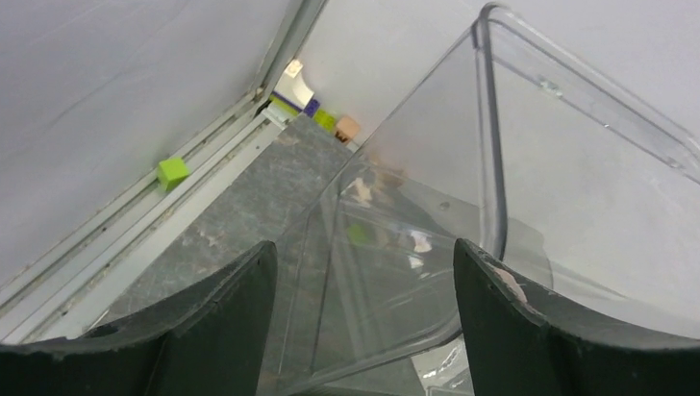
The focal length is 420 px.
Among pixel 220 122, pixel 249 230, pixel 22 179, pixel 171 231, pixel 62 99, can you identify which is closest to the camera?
pixel 62 99

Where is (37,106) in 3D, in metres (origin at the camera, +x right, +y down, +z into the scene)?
(-0.179, -0.052, 0.243)

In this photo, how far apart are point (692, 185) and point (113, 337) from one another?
0.343 meters

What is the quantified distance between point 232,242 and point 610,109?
0.357m

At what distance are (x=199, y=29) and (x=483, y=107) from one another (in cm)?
26.0

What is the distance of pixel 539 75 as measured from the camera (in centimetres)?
22.6

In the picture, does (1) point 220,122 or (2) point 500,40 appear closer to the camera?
(2) point 500,40

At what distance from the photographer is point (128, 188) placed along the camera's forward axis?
1.509 feet

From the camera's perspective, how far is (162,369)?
0.068 meters

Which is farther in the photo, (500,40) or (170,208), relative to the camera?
(170,208)

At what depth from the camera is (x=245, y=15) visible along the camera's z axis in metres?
0.399

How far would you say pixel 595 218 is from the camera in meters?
0.240

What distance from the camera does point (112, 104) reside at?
0.311 meters

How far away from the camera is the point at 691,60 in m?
0.378

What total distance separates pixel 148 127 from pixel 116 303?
0.160 m

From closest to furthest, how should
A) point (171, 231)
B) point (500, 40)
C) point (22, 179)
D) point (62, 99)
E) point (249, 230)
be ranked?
point (500, 40) < point (62, 99) < point (22, 179) < point (171, 231) < point (249, 230)

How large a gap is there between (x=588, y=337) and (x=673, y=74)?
457 millimetres

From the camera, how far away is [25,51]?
0.208 metres

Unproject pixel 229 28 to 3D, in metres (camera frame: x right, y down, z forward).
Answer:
(-0.112, -0.158, 0.391)

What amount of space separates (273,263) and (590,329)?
100 mm

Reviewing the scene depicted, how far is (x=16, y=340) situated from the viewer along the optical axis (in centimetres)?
33.4

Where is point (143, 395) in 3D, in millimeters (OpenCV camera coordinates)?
(-30, 29, 62)

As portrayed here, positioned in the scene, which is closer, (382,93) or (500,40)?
(500,40)
